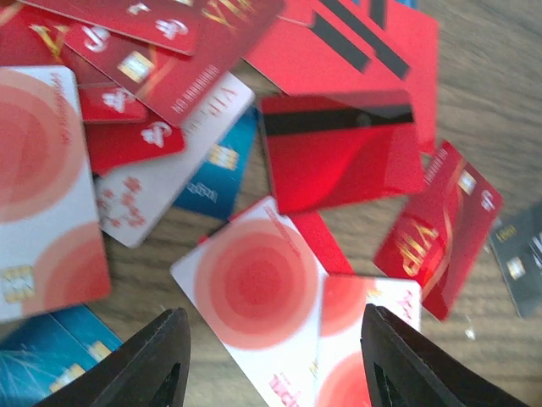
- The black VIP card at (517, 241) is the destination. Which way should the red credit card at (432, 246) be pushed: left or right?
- right
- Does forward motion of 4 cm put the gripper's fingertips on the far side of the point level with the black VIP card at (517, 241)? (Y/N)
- N
